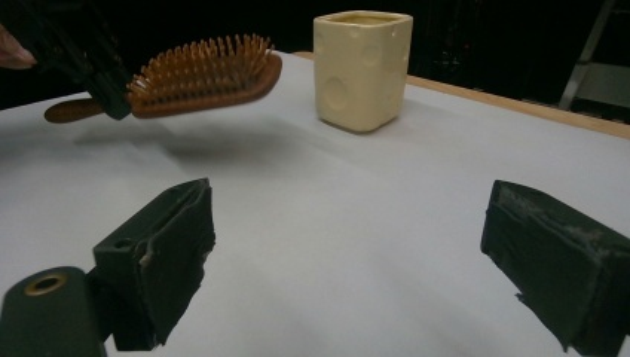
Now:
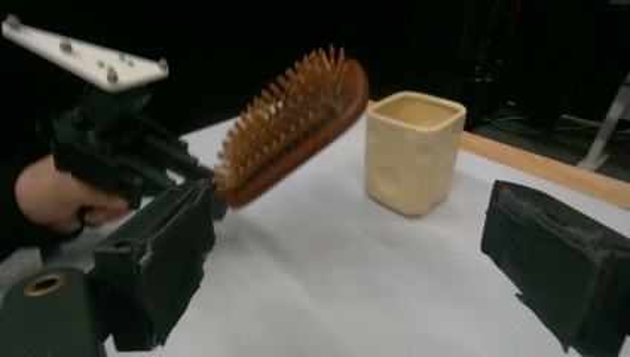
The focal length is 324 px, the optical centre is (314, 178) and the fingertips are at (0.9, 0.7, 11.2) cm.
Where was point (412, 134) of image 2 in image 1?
[356, 33]
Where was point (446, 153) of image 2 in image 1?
[393, 61]
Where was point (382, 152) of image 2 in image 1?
[329, 62]
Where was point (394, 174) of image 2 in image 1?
[342, 84]
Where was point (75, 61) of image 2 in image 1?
out of view
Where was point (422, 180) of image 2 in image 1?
[369, 85]
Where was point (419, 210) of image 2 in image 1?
[369, 126]
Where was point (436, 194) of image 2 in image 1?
[385, 108]
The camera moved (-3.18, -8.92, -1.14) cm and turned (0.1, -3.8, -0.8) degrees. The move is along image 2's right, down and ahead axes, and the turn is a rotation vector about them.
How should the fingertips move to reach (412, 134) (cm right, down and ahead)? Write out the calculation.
In image 1: (356, 33)
Lens distortion: small
Without the rotation = (356, 33) rotated by (-0.1, 3.8, 0.8) degrees = (380, 33)
Disparity in y = 33 − 134 = -101 px
Pixels from centre = 33 − 178 = -145 px
Depth = (focal length × move down − pixels from centre × move ahead) ÷ disparity = (324 × (-8.92) − (-145) × (-1.14)) ÷ (-101) = (-2890.08 − 165.3) ÷ (-101) = -3055.38 ÷ (-101) = 30.3 cm
Right of the camera = (x − centre x) × depth ÷ focal length = (412 − 314) × 30.3 ÷ 324 = 9.2 cm
Down from the camera = (y − centre y) × depth ÷ focal length = (134 − 178) × 30.3 ÷ 324 = -4.1 cm
From the fingertips = (right, down, depth) − fingertips = (9.2, -4.1, 30.3) − (0.9, 0.7, 11.2) = (8.3, -4.8, 19.1) cm
Would the fingertips close on that exact spot? no
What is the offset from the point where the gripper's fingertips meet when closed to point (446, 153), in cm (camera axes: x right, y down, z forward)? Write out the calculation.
In image 1: (393, 61)
Lens distortion: small
Without the rotation = (393, 61) rotated by (-0.1, 3.8, 0.8) degrees = (418, 61)
Disparity in y = 61 − 153 = -92 px
Pixels from centre = 61 − 178 = -117 px
Depth = (focal length × move down − pixels from centre × move ahead) ÷ disparity = (324 × (-8.92) − (-117) × (-1.14)) ÷ (-92) = (-2890.08 − 133.38) ÷ (-92) = -3023.46 ÷ (-92) = 32.9 cm
Right of the camera = (x − centre x) × depth ÷ focal length = (446 − 314) × 32.9 ÷ 324 = 13.4 cm
Down from the camera = (y − centre y) × depth ÷ focal length = (153 − 178) × 32.9 ÷ 324 = -2.5 cm
From the fingertips = (right, down, depth) − fingertips = (13.4, -2.5, 32.9) − (0.9, 0.7, 11.2) = (12.5, -3.2, 21.7) cm
Would the fingertips close on that exact spot? no
